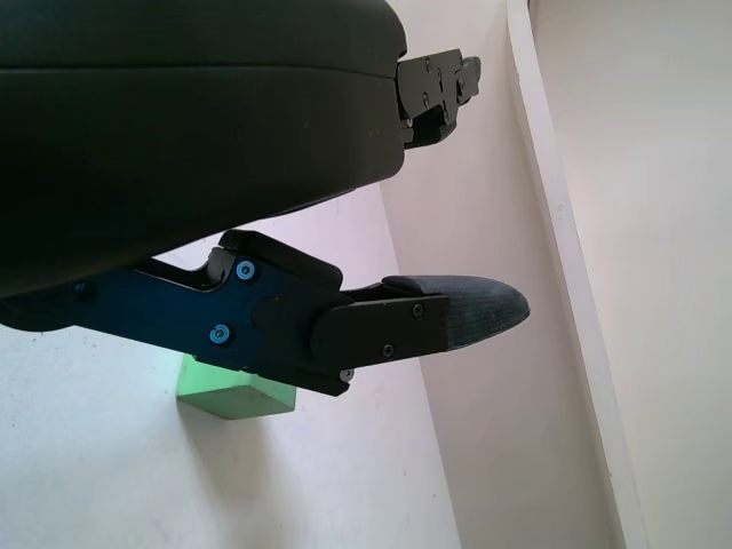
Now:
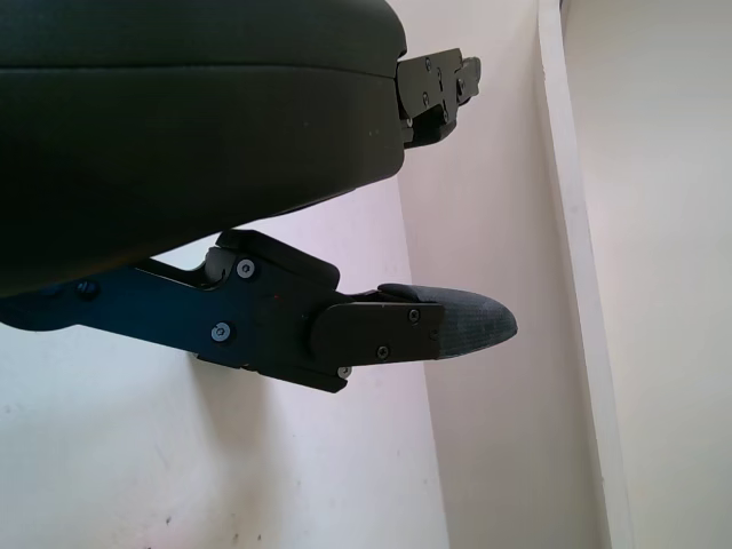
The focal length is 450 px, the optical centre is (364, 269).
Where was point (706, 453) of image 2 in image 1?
[696, 433]
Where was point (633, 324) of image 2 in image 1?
[616, 314]
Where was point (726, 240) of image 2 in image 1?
[697, 226]
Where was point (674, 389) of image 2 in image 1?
[661, 374]
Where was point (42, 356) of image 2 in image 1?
[29, 447]
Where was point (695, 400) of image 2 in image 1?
[682, 383]
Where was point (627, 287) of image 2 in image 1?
[607, 279]
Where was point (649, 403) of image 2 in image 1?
[638, 389]
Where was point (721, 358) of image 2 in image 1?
[702, 340]
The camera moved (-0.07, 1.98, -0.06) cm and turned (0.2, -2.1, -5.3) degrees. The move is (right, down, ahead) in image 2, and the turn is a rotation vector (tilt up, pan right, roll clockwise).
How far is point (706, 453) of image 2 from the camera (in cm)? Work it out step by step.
In image 1: (696, 433)
Lens distortion: small
Corrected for the turn = (696, 433) rotated by (-0.2, 2.1, 5.3) degrees = (705, 471)
Parallax in y = 471 - 453 = 18 px
Pixels from centre = 471 - 269 = 202 px
Depth = (focal length * move down - pixels from centre * move ahead) / parallax = (450 * 1.98 - 202 * (-0.06)) / 18 = (891 - (-12.12)) / 18 = 903.12 / 18 = 50.2 cm
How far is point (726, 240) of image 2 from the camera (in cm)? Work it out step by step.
In image 1: (697, 226)
Lens distortion: small
Corrected for the turn = (697, 226) rotated by (-0.2, 2.1, 5.3) degrees = (726, 259)
Parallax in y = 259 - 240 = 19 px
Pixels from centre = 259 - 269 = -10 px
Depth = (focal length * move down - pixels from centre * move ahead) / parallax = (450 * 1.98 - (-10) * (-0.06)) / 19 = (891 - 0.6) / 19 = 890.4 / 19 = 46.9 cm
